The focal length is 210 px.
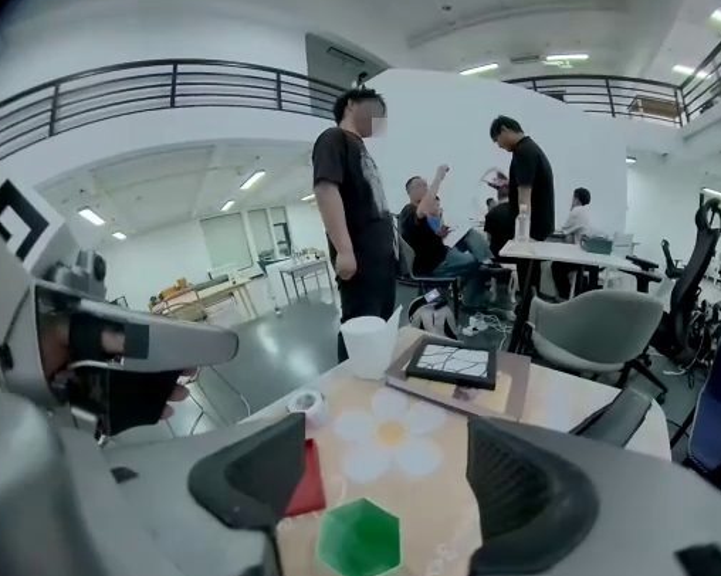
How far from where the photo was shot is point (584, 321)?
409 millimetres

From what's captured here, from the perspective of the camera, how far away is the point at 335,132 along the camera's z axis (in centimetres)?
72.5

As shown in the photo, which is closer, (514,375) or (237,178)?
(514,375)

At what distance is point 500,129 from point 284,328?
2.66 m

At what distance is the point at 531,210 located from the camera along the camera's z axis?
117.5 cm

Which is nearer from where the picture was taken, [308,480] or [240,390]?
[308,480]

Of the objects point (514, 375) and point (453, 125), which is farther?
point (453, 125)

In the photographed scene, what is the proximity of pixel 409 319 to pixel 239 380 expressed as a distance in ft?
4.56

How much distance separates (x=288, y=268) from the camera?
3.07 m

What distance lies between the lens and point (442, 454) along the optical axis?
21.8 cm

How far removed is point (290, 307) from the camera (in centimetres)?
299.4

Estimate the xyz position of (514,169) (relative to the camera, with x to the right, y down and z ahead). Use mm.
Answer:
(1016, -843, 1161)

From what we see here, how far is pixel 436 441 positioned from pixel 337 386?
0.708 feet

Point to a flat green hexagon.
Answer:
[356,539]

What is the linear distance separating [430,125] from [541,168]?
220.8 cm

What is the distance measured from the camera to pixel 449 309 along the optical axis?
4.298 ft

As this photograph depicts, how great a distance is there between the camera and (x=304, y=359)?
165.3 cm

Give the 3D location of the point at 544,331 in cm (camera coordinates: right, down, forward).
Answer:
(62.4, 13.6, 56.5)
